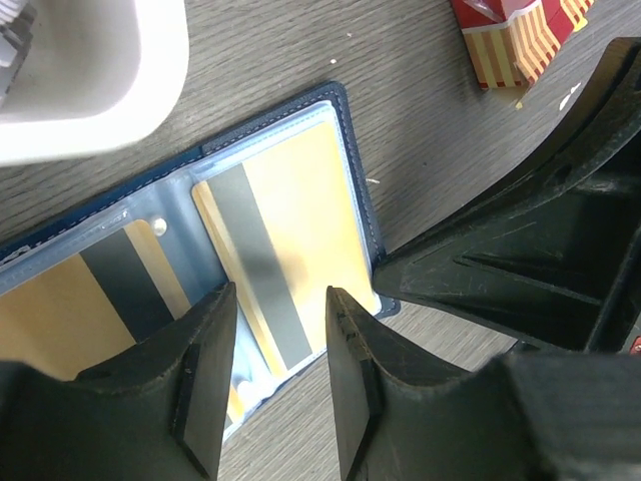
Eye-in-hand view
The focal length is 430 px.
what depth is the white tray at (99, 82) at
(in centimeters) Answer: Approximately 6.2 cm
i need the depth for the card holder at (249, 212)
(in centimeters) Answer: Approximately 14.7 cm
Along the approach direction, how far must the gripper still advance to reach the small orange-striped pack at (518, 30) in centimeters? Answer: Approximately 9.8 cm
Where does the small orange-striped pack at (518, 30) sit, left or right, with respect to the gripper? Answer: Right
Does the white tray at (99, 82) lie on the left-hand or right-hand side of the gripper? Answer: Left
